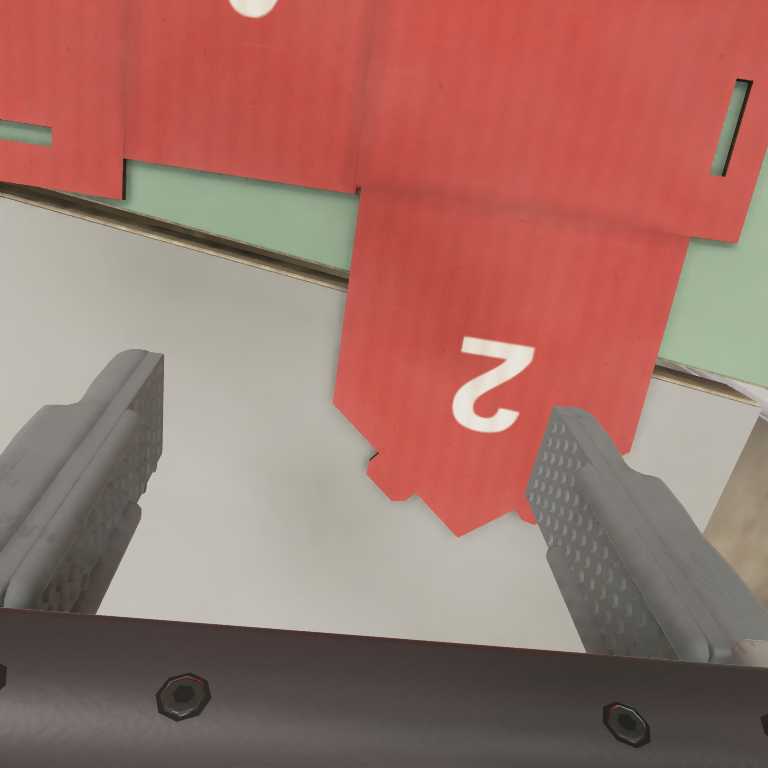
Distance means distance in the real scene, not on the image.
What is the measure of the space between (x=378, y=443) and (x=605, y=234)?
102 mm

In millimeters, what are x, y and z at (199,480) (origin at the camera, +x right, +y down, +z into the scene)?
(-69, 36, 228)

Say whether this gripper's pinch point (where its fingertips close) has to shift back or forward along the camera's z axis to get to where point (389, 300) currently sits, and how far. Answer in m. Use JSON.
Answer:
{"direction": "forward", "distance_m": 0.049}

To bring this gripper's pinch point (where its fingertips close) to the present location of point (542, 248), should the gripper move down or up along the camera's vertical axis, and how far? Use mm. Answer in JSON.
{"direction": "up", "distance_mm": 55}

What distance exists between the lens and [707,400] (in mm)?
207

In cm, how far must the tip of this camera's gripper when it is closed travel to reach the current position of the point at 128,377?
5.5

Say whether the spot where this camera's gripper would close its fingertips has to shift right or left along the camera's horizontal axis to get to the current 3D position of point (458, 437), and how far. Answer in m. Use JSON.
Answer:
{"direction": "right", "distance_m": 0.033}

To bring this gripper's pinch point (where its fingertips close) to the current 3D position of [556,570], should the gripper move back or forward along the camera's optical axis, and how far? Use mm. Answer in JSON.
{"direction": "back", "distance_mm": 20}

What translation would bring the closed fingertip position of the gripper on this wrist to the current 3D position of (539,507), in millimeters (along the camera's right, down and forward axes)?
(46, 20, 0)

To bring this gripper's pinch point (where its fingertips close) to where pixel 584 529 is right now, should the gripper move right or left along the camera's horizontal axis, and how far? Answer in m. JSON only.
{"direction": "right", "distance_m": 0.049}

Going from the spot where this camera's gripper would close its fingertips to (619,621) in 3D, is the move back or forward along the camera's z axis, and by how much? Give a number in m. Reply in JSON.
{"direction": "back", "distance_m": 0.043}

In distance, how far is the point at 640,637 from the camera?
4.09 inches

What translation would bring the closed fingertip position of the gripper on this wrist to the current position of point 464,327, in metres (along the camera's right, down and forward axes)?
(0.033, -0.030, 0.050)

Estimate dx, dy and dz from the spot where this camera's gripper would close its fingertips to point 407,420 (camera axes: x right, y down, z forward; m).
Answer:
(0.015, 0.002, 0.060)

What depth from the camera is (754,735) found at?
62 millimetres

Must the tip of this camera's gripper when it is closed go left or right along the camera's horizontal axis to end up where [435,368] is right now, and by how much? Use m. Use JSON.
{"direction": "right", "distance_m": 0.024}

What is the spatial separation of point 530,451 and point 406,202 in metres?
0.095

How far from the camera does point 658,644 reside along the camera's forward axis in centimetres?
9.9

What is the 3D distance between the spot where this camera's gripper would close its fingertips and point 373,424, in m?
0.062

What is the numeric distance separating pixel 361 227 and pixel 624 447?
11.7 centimetres
